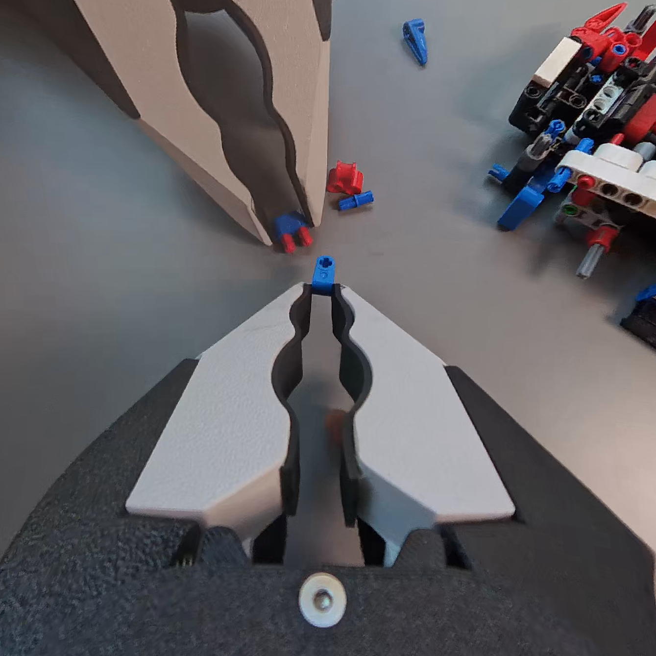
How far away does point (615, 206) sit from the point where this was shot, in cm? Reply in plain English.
The depth of point (615, 206) is 15.0 cm.
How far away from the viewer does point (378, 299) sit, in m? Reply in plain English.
Measured from the camera, point (378, 299) is 0.167 m away.
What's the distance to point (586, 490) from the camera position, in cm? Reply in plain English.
From where the picture was taken, point (586, 490) is about 6.8 cm away.
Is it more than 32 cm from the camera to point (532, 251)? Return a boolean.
False
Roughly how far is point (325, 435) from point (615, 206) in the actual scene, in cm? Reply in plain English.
Straight-line distance, point (325, 435) to point (615, 206): 14.1 cm.
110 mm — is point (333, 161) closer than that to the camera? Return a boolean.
False
